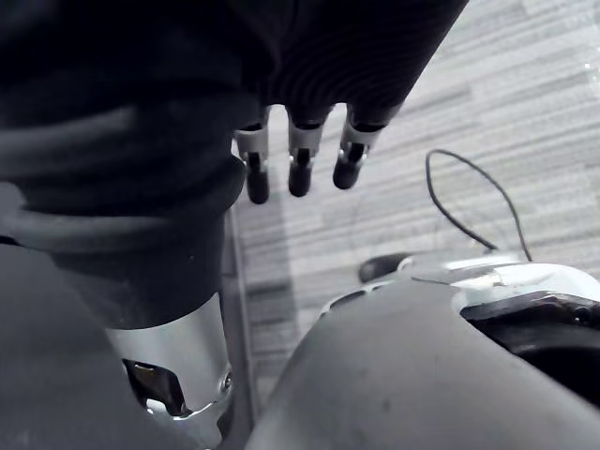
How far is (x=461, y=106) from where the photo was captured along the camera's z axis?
56.3 cm

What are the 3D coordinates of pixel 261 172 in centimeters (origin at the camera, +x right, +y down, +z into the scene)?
(-1.7, -3.6, 16.0)

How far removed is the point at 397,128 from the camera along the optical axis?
1.987 ft

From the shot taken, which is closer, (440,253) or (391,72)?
(391,72)

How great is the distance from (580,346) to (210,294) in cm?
14.1

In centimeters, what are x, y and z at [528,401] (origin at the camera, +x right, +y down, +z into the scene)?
(6.5, 4.5, 7.7)

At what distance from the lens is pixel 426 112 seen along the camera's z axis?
23.17 inches

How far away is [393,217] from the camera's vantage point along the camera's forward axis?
23.10 inches

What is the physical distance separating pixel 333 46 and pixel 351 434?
0.10 meters

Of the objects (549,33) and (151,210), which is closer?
(151,210)

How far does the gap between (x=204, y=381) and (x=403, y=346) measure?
0.208 ft

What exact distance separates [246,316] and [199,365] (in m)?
0.62

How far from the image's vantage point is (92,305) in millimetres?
60

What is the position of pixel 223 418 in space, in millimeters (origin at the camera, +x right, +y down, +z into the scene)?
(-22, 60, 93)

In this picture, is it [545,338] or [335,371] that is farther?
[545,338]

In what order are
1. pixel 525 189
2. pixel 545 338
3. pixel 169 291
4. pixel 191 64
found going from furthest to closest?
pixel 525 189 → pixel 545 338 → pixel 169 291 → pixel 191 64

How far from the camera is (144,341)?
67 millimetres

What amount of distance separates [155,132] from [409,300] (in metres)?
0.11

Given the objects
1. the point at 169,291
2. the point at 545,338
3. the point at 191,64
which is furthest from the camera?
the point at 545,338

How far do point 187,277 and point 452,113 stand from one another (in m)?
0.66

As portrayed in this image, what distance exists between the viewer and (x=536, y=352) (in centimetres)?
11.6

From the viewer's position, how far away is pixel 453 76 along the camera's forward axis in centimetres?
57.5

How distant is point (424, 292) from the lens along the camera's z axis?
0.442ft
